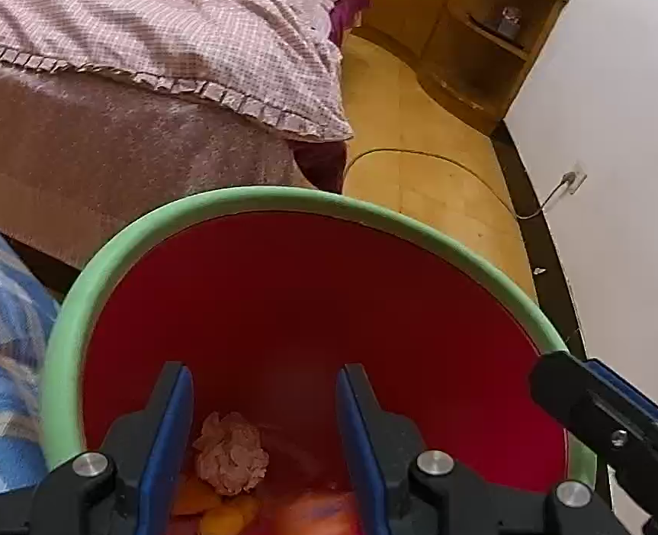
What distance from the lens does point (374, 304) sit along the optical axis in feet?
0.970

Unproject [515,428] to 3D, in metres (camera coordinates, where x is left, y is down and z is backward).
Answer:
(-0.107, 0.089, -0.238)

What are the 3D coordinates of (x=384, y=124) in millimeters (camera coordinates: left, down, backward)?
(-227, -556, -1779)

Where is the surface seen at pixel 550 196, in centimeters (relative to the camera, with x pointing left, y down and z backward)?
(-77.4, -23.7, -148.5)

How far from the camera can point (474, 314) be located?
0.877ft

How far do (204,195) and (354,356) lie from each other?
16.3 cm

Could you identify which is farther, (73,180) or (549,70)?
(549,70)

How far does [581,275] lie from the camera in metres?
1.196

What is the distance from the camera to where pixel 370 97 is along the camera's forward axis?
6.327 ft

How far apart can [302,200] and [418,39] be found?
8.384 ft

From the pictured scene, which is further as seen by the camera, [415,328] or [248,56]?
[248,56]

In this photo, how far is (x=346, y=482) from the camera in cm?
37.8

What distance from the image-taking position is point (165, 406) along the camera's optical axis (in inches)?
3.73

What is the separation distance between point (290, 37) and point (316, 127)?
146 mm

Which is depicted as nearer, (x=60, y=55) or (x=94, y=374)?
(x=94, y=374)

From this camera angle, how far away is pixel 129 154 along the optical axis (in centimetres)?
53.9

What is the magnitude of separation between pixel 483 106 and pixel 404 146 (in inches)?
27.04

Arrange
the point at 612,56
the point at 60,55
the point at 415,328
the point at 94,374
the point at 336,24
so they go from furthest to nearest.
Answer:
the point at 612,56, the point at 336,24, the point at 60,55, the point at 415,328, the point at 94,374

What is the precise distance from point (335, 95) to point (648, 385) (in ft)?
2.842

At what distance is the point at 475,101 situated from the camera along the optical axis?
2.117 metres

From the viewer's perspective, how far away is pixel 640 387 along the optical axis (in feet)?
2.762

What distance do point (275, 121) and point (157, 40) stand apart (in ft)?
0.612

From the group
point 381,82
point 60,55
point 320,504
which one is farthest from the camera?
point 381,82
